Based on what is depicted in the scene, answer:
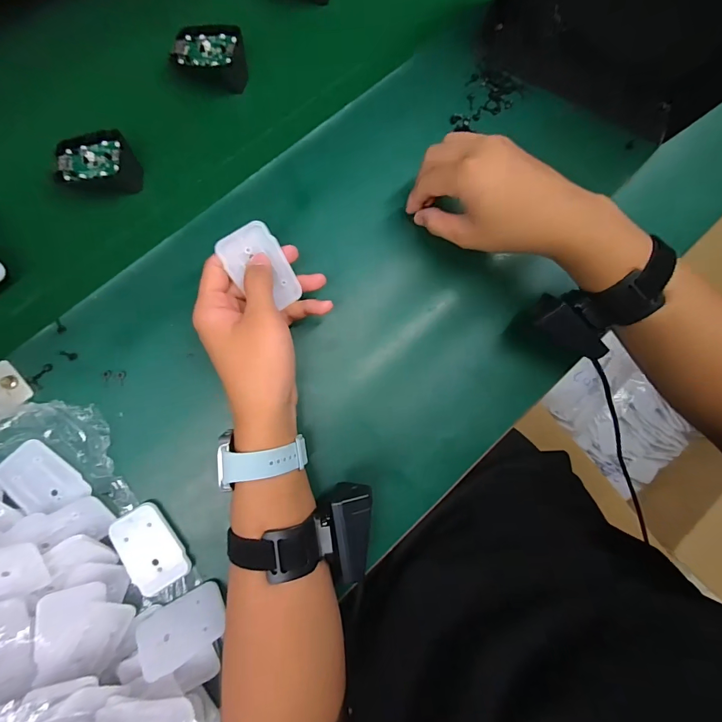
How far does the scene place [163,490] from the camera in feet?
1.099

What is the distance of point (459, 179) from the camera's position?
0.297m

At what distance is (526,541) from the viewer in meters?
0.372

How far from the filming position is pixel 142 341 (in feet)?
1.132

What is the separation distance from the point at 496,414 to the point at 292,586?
0.238 m

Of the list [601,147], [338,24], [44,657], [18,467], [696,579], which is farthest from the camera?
[696,579]

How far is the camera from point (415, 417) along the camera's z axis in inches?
14.89

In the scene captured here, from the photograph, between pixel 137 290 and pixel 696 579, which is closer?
pixel 137 290

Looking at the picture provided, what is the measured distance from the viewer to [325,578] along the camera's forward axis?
30.7 centimetres

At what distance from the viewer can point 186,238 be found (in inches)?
13.84

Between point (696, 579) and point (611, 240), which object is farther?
point (696, 579)

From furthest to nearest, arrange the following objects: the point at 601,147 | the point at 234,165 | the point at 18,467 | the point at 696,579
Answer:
the point at 696,579 → the point at 601,147 → the point at 234,165 → the point at 18,467

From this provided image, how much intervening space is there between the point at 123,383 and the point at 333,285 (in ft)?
0.678

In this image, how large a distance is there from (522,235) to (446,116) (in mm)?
187

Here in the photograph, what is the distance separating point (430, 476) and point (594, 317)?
20.1 cm

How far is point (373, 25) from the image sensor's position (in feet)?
1.549

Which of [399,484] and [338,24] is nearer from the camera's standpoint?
[399,484]

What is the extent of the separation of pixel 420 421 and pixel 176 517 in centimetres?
23.5

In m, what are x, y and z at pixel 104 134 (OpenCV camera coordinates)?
(-0.222, -0.196, 0.333)

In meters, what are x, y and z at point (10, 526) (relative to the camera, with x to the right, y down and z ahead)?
(-0.273, 0.129, 0.299)

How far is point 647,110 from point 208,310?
512 millimetres

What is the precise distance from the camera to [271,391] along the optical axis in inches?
11.04

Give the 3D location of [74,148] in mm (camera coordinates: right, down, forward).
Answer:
(-254, -188, 340)
